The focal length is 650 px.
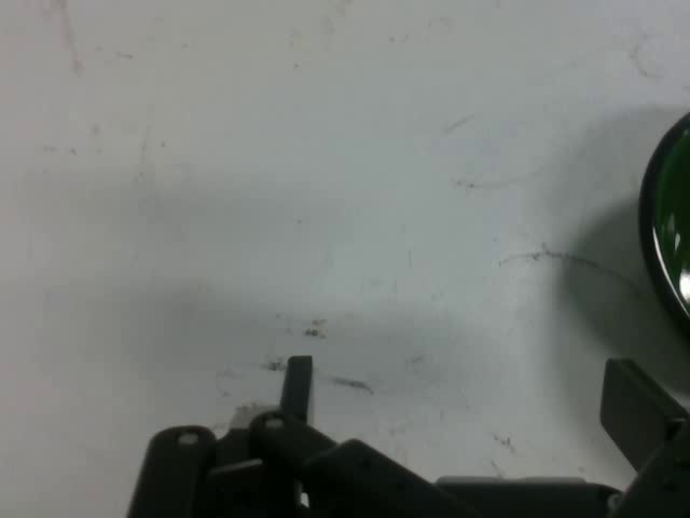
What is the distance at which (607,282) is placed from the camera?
285mm

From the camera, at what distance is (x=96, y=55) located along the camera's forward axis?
324 millimetres

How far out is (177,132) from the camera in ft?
1.01

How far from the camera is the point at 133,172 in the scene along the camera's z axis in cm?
30.0

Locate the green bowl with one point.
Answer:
(670, 231)

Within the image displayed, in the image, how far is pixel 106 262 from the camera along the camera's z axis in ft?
0.93

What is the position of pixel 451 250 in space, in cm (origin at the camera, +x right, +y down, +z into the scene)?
(4.7, -0.3, 28.8)

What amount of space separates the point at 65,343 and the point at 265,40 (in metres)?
0.17

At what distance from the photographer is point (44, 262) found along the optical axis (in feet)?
0.93

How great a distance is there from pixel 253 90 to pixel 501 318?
0.16m

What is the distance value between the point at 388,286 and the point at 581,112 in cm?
13.2

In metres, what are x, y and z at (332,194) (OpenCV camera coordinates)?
(-0.006, -0.029, 0.298)

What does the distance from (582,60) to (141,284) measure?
239mm

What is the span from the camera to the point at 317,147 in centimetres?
30.7

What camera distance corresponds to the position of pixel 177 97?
0.32 meters
